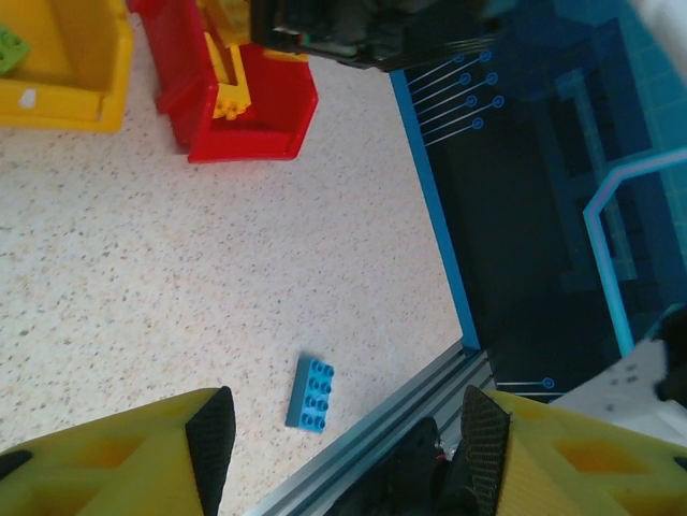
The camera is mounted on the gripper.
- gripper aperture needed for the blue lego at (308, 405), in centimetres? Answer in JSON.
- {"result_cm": 3.5}
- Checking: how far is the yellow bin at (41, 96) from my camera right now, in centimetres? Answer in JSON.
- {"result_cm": 25.2}
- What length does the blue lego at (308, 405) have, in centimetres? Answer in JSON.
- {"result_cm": 6.3}
